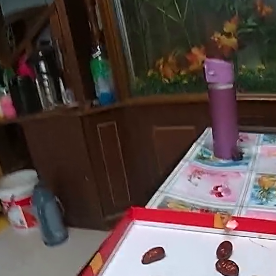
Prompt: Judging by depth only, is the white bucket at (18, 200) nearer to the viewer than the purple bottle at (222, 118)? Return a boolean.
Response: false

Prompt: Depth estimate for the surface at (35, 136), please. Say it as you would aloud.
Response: six feet

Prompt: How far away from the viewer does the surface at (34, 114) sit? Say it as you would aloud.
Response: six feet

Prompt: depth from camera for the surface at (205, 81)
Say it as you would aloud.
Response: five feet

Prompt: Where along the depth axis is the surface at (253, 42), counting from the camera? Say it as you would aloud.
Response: five feet

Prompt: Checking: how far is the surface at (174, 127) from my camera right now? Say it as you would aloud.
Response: five feet

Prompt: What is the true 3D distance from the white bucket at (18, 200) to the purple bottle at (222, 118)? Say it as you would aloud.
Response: five feet

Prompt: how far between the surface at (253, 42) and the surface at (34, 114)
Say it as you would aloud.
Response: four feet

